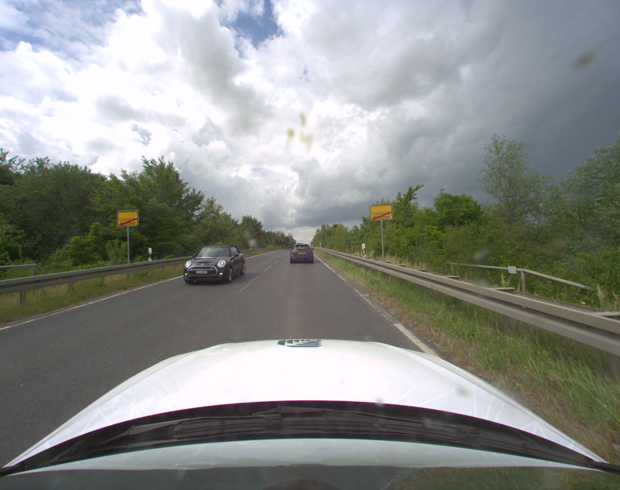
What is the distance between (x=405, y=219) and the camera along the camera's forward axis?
19656 mm

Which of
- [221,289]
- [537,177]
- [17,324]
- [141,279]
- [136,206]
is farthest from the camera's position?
[136,206]

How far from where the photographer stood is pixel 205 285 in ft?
31.2

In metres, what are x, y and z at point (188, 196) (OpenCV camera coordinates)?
(-9.56, -3.76, 20.49)

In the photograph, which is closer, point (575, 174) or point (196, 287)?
point (196, 287)

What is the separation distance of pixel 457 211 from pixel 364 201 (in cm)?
601

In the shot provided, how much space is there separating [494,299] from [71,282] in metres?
9.82

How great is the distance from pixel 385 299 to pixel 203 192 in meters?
23.1

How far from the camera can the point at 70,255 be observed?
16483mm

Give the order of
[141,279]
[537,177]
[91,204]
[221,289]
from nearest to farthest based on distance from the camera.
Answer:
1. [221,289]
2. [141,279]
3. [537,177]
4. [91,204]

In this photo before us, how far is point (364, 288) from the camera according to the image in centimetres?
839

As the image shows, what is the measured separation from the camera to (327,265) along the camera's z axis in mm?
17499

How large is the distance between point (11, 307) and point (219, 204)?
30.0 metres

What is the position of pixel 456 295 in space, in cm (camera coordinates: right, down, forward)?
(242, 83, 463)

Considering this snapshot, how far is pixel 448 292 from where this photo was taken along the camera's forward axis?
4924 millimetres

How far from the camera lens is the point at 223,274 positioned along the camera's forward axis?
10266 millimetres

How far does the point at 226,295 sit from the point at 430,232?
10387 millimetres

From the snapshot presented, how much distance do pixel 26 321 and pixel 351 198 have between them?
10575 millimetres

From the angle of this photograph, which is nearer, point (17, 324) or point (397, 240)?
point (17, 324)

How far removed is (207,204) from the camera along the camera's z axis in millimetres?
33771

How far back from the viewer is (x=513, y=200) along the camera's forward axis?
15.5 metres

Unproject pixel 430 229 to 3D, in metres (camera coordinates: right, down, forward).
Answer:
(5.95, -0.78, 13.69)

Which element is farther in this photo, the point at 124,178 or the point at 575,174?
the point at 124,178
